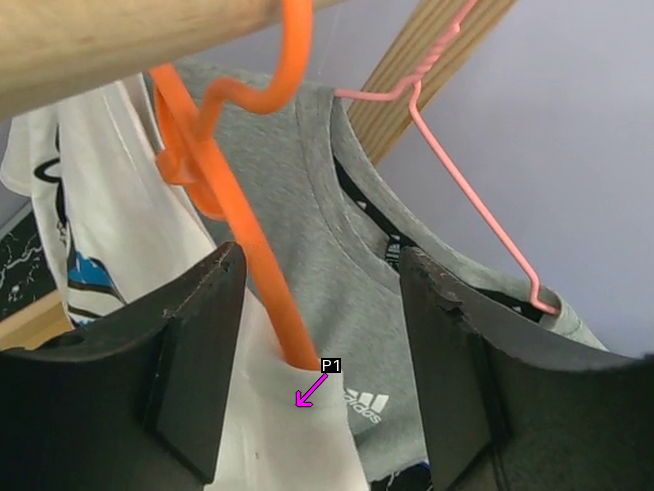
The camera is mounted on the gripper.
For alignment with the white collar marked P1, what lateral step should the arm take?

Left: 9 millimeters.

